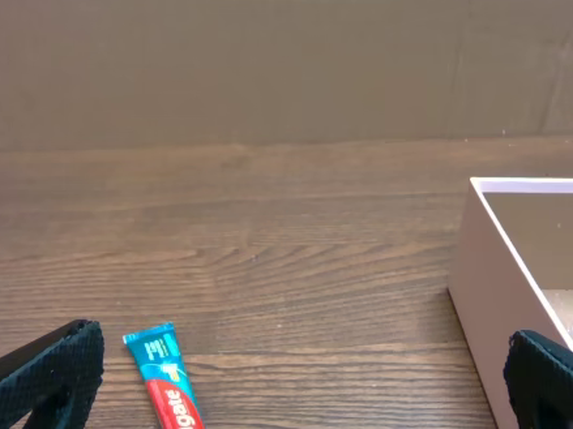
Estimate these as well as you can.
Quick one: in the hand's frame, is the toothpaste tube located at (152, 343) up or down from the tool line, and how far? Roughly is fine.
down 15 centimeters

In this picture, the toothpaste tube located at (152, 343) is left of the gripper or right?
left

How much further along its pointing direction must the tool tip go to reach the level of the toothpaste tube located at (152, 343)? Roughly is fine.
15 centimeters

